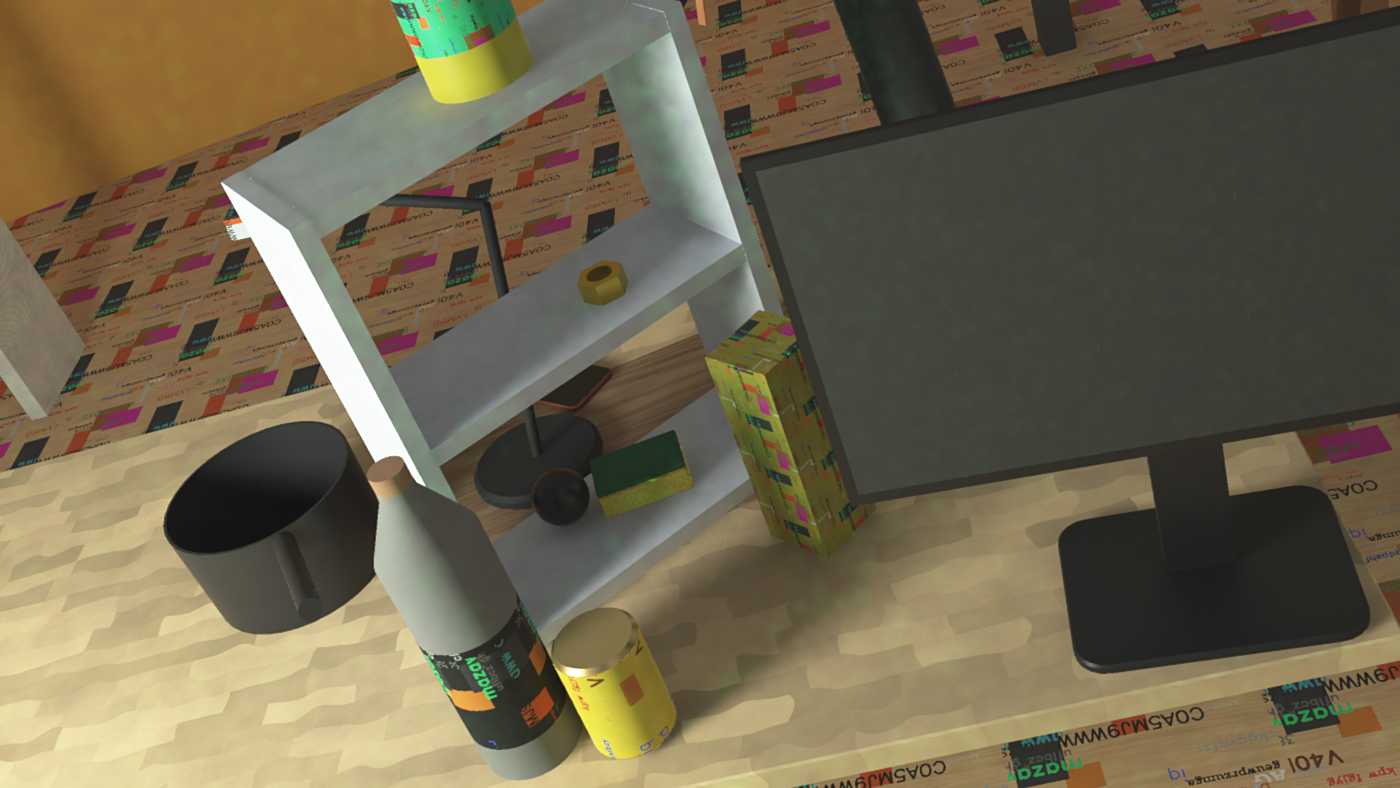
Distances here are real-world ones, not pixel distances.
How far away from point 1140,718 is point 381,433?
108.4cm

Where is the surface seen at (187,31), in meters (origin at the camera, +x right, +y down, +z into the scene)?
(-1.428, -1.010, 4.285)

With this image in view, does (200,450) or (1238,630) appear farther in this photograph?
(200,450)

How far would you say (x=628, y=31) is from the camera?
1.24 metres

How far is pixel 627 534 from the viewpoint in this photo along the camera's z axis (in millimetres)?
1466

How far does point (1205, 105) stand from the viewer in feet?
3.21

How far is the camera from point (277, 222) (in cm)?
114.4

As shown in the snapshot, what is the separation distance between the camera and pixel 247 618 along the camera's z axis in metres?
1.53

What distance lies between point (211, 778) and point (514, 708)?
0.35m

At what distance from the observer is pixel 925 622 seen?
1.29 metres

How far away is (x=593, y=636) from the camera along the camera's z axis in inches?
48.49

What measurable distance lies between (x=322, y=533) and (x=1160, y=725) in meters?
1.05

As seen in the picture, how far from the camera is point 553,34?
1279 mm

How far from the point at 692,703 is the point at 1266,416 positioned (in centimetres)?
51.5

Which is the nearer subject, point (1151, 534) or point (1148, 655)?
point (1148, 655)

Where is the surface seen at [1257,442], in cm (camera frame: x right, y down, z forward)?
(48.5, 4.2, 133.8)

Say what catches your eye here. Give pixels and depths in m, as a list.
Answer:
- sponge [640, 474]: 1.477 m
- can [614, 683]: 1.212 m

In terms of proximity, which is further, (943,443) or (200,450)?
(200,450)
